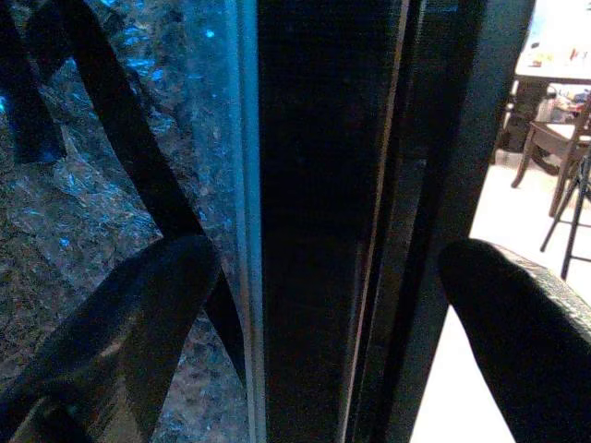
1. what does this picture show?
two dark gripper fingers are on either side of a dark vertical panel edge, with a shiny, crinkly-looking surface with black strips on the left and a bright room with a table and chair on the right.
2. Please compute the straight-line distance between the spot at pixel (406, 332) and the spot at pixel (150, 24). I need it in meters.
0.123
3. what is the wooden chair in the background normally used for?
it's normally used for sitting on.
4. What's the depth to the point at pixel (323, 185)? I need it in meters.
0.095
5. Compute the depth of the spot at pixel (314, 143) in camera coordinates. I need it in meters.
0.089
